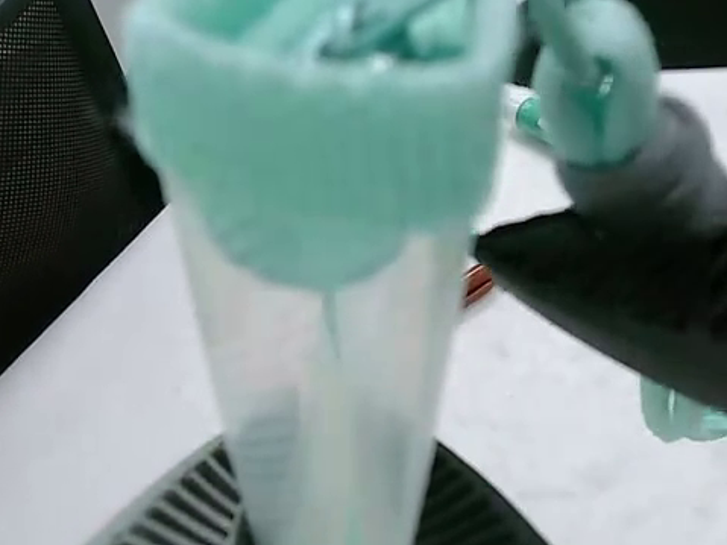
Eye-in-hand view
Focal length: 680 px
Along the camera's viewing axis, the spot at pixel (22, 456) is 42.3 centimeters out.
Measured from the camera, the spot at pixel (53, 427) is 42.7 centimeters away.
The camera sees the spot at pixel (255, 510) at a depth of 9.9 centimeters.
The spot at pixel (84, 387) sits 43.6 centimeters from the camera.
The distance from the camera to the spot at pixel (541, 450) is 28.3 centimeters.
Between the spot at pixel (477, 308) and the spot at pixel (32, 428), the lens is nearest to the spot at pixel (477, 308).
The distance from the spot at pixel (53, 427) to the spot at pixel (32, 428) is 2.0 centimeters.
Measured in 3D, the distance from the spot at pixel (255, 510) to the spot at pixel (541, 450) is 20.8 centimeters.
